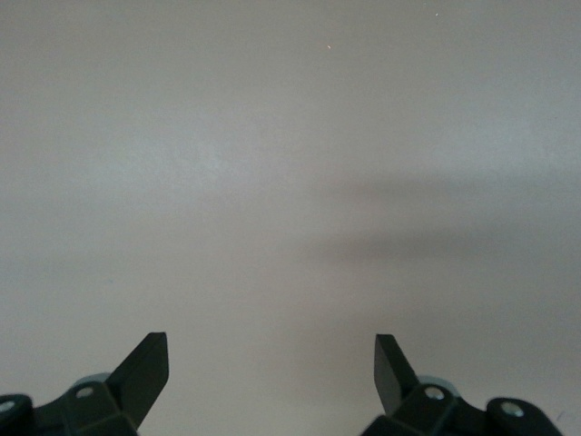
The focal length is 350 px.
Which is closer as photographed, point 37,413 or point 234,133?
point 37,413

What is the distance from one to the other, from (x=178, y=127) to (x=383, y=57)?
31.1cm

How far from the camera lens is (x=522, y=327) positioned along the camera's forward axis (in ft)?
1.78

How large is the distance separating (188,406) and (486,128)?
2.096 ft

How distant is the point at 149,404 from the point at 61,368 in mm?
600

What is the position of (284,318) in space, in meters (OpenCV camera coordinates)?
(-0.013, 0.152, 0.560)

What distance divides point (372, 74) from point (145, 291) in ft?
1.56

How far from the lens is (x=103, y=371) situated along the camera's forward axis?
642mm

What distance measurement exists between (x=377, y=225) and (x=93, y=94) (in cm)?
46.5

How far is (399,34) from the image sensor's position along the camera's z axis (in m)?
0.49

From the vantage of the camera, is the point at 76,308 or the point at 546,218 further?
the point at 76,308

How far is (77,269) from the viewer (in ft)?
1.84

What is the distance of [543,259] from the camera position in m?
0.53

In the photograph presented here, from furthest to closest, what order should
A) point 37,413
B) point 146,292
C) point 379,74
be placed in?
point 146,292
point 379,74
point 37,413

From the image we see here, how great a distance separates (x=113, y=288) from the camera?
56.3cm

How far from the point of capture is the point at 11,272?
0.57 m

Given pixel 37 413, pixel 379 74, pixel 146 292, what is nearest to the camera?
pixel 37 413

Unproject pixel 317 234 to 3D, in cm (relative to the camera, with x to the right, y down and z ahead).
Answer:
(3.7, 1.8, 53.5)

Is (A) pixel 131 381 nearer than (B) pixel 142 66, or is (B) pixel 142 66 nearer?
(A) pixel 131 381

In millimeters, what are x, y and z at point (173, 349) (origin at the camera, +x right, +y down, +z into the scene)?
(-210, 223, 618)

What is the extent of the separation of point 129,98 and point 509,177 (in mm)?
568

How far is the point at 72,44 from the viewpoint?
1.671 feet

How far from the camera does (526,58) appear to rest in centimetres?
48.1
